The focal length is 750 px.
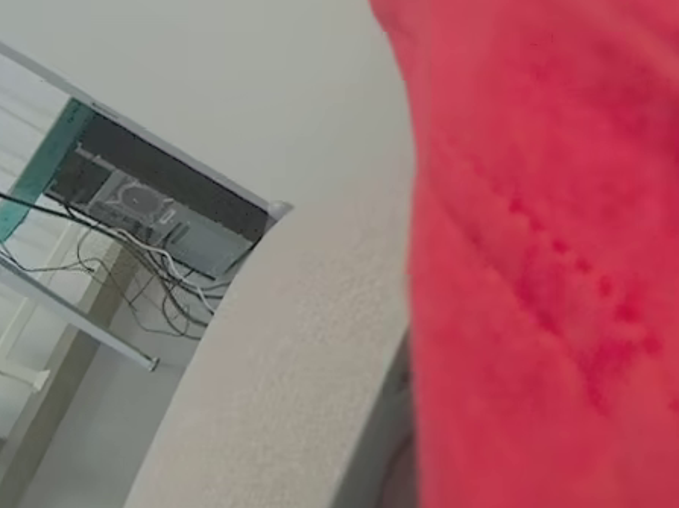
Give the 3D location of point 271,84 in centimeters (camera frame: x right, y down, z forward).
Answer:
(-7.3, -18.7, 83.4)

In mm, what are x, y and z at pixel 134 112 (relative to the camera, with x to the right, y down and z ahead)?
(-239, -170, 935)

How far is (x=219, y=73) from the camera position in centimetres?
84.4

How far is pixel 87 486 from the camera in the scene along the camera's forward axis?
1.791m

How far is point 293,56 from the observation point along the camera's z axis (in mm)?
794

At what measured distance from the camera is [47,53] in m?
0.887

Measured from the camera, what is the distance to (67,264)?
2067mm

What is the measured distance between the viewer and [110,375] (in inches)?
80.45

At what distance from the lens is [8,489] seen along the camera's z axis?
6.991 feet

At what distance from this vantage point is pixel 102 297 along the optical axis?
2.080m

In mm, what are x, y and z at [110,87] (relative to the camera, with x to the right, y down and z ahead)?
(-260, -194, 909)

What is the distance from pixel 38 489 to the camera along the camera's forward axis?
211.6cm
